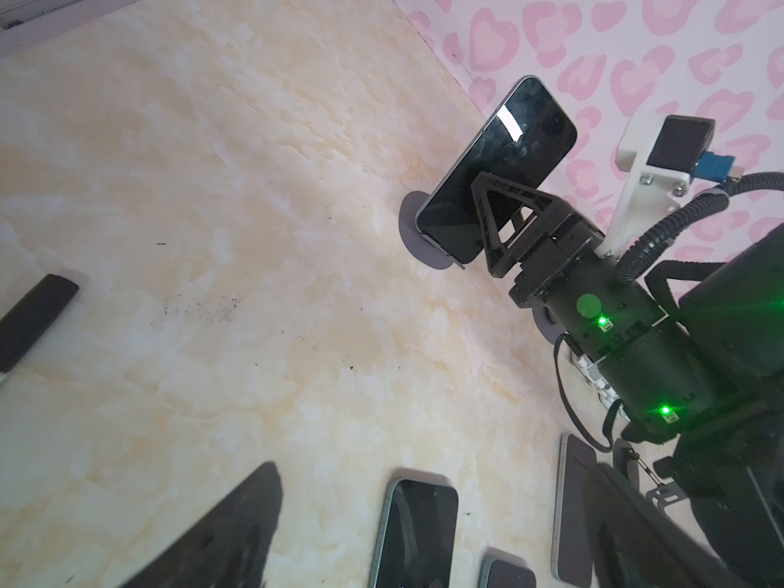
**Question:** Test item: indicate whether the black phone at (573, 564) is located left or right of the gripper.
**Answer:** Right.

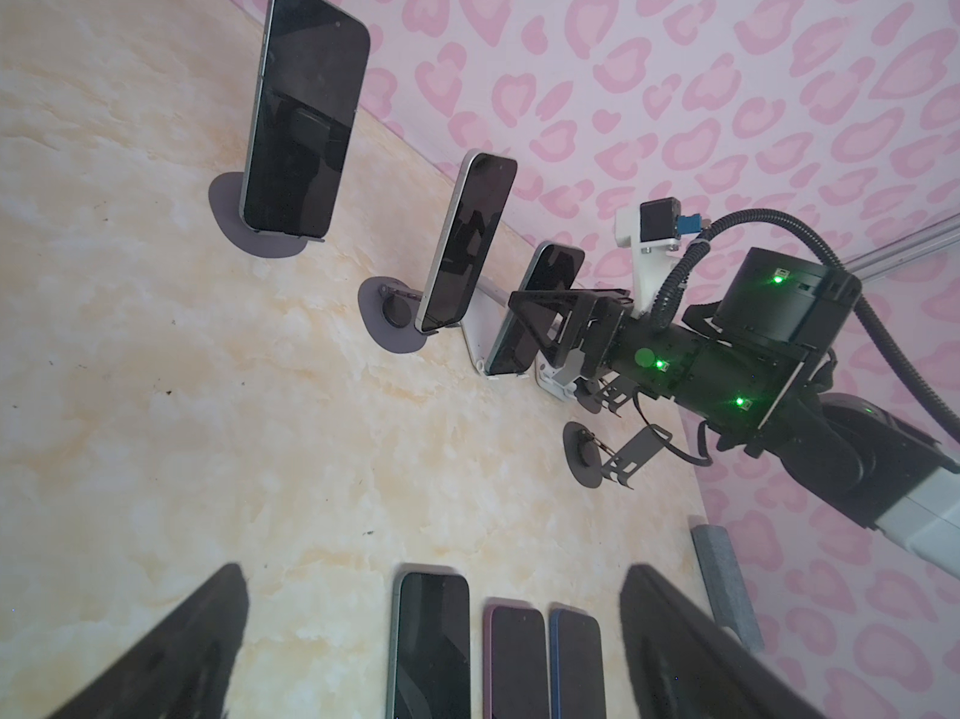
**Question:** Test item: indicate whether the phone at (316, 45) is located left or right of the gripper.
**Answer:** Left.

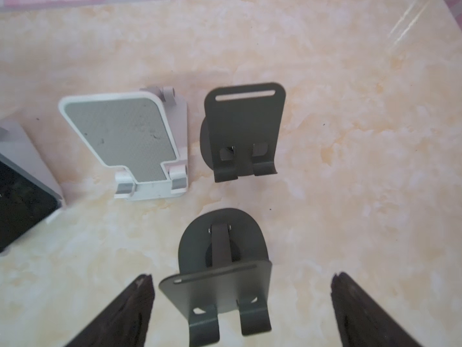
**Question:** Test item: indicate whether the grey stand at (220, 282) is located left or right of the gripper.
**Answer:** Left.

